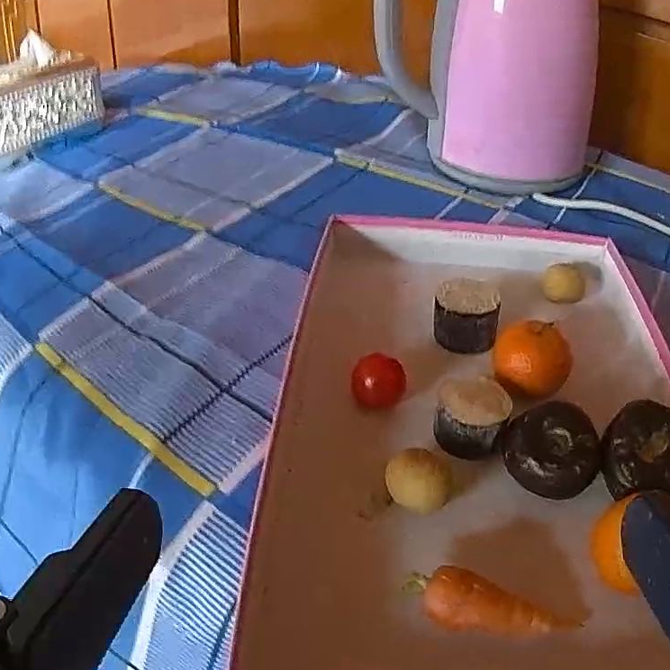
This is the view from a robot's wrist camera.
To put the blue checked cloth at (91, 309) dead centre, is aiming the camera a bit more to the right the correct fix?
1. yes 2. no
2
To keep a tool well away from the dark fruit at (552, 443), on which side of the red tomato at (376, 383) should it wait, right or left in the image?
1. left 2. right
1
For a time-of-flight sensor at the lens, would the red tomato at (376, 383) or the pink kettle at (507, 102) return its echo earlier? Select the pink kettle at (507, 102) or the red tomato at (376, 383).
1. the red tomato 2. the pink kettle
1
From the camera's view, is the claim 'the dark fruit at (552, 443) is not left of the red tomato at (376, 383)' mistaken?
1. no 2. yes
1
If the gripper always grabs whichever remaining object is closest to the camera, would it grab the tan round fruit at (417, 475) earlier than the pink kettle at (507, 102)?
1. yes 2. no
1
If I push the pink kettle at (507, 102) from its right side, will it move toward the centre or away from the centre of the photo?
1. toward the centre 2. away from the centre
1
